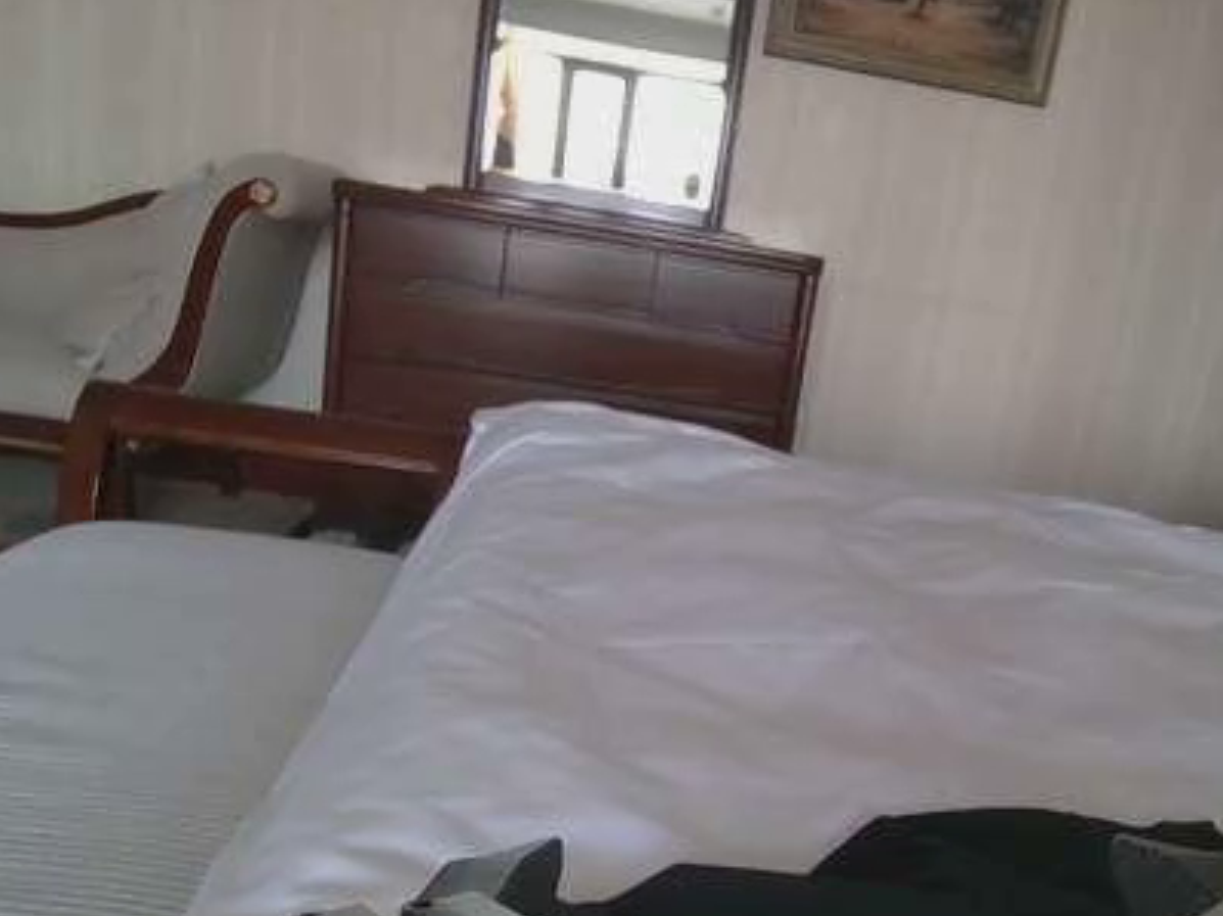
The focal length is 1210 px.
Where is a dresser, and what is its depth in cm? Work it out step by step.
Pixel: (473, 301)
Opposite edges: (333, 292), (802, 368)
Span in pixels = √((802 - 333)² + (368 - 292)²) = 475 px
True span ≈ 113.7 cm
Depth = focal length × true span / span in pixels = 1210 × 113.7 / 475 = 289.6 cm
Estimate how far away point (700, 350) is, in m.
2.99
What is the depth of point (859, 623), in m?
0.84
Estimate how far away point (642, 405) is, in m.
3.02
